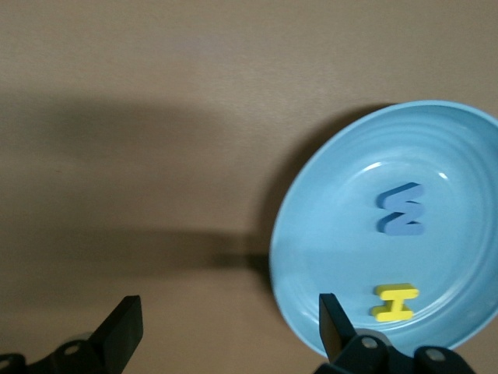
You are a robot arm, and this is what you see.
quick check: the blue plate located at x=327, y=211 left or right of the tool tip
Answer: right
What is the depth gap between the gripper fingertips and the blue plate located at x=327, y=211, along the approach direction only? Measure in cm.
Answer: 5.2 cm
